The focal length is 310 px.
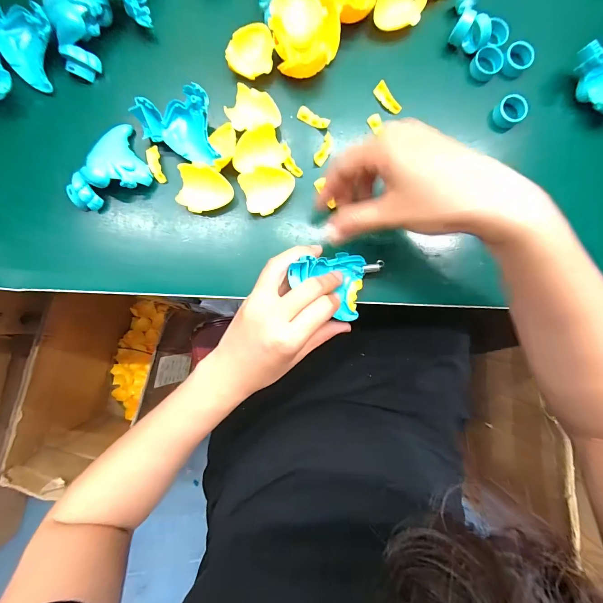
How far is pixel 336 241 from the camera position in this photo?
23.7 cm

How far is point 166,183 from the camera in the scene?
0.898 ft

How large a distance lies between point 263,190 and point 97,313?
2.307ft

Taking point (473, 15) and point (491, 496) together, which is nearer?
point (473, 15)

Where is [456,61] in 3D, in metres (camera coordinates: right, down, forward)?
(0.146, -0.226, 0.291)

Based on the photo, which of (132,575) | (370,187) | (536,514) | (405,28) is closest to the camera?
(370,187)

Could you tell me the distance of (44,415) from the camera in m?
0.68

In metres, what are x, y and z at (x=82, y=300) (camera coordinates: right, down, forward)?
(-0.491, -0.003, 0.694)

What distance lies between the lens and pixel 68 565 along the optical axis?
0.24m

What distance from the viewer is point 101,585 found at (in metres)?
0.24

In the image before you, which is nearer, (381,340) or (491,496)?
(381,340)

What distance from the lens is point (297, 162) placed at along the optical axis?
0.28m

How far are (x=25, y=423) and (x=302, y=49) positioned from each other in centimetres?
78.1

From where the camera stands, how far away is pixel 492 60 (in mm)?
284

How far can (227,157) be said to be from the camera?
0.26 m

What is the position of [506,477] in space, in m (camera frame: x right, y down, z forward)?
(0.333, 0.285, 0.501)

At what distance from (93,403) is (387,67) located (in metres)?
0.98

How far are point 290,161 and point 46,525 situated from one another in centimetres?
38.1

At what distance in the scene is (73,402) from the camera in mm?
763

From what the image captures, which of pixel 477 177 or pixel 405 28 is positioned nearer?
pixel 477 177

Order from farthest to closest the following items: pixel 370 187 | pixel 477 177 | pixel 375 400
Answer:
1. pixel 375 400
2. pixel 370 187
3. pixel 477 177

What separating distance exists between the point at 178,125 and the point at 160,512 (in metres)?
0.99

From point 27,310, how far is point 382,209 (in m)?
0.71
